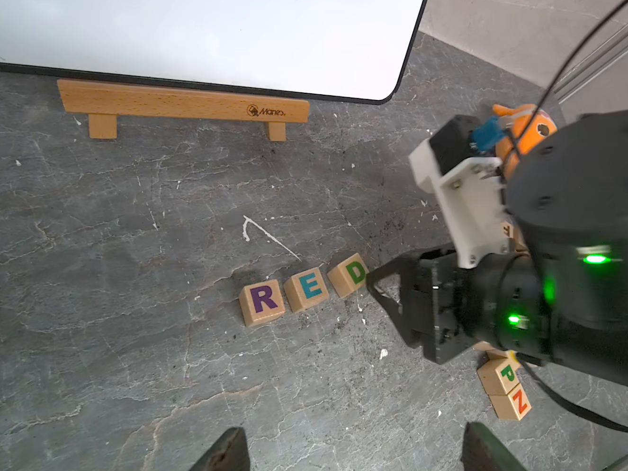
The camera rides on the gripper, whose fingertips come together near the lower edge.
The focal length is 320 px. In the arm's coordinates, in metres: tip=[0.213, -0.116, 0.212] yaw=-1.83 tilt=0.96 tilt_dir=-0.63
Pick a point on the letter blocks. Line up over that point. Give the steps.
Letter blocks: pixel (307, 290)
Spot straight below the gripper: (242, 425)
Offset right in the image ≈ 0.038 m
Offset up in the image ≈ 0.104 m
Image right, in the arm's axes = (cos(yaw), sin(yaw)) = (cos(-1.83), sin(-1.83)) = (-0.256, -0.967)
Image up, in the arm's axes = (-sin(yaw), cos(yaw)) = (0.967, -0.256)
Move = offset right * image right + offset up * image up = 0.038 * (-0.256, -0.967) + 0.104 * (0.967, -0.256) = (0.091, -0.063) m
New position = tip + move = (0.213, -0.116) + (0.091, -0.063) = (0.304, -0.179) m
Distance to move = sqrt(0.091^2 + (-0.063)^2) = 0.111 m
Lined up already (within 0.02 m)? 0.111 >= 0.02, so no
